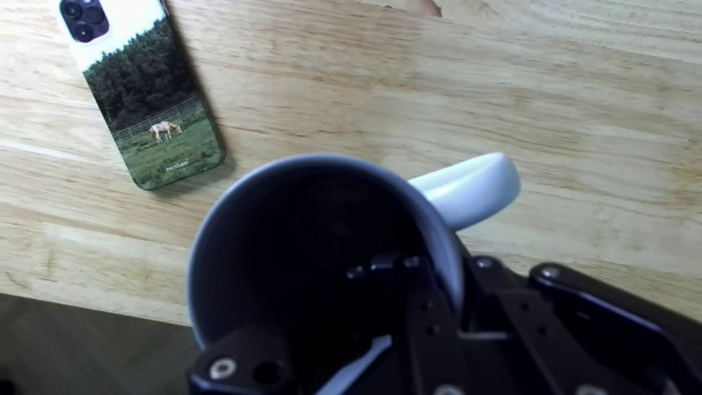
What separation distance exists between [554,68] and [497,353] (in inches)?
10.18

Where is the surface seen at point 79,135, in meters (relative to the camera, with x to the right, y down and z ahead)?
(-0.210, -0.049, 0.310)

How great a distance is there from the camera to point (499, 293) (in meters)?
0.103

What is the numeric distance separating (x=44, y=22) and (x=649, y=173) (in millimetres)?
458

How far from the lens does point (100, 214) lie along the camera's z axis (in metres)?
0.323

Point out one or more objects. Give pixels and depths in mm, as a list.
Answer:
- smartphone (148,99): 292 mm
- handle (474,192): 147 mm

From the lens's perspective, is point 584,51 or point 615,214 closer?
point 584,51

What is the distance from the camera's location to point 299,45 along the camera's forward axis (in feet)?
0.949

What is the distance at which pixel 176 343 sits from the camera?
3.744ft

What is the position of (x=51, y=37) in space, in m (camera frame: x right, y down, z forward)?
(-0.220, -0.119, 0.294)

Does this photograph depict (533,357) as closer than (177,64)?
Yes

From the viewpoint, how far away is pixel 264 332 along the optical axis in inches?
3.70

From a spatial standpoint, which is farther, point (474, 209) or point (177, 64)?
point (177, 64)

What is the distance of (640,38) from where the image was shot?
0.280 meters

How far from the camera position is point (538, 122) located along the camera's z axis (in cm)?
29.5

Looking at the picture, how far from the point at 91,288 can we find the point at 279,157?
19.8 cm

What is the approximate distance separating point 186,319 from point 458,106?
0.921ft

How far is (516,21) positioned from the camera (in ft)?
0.921
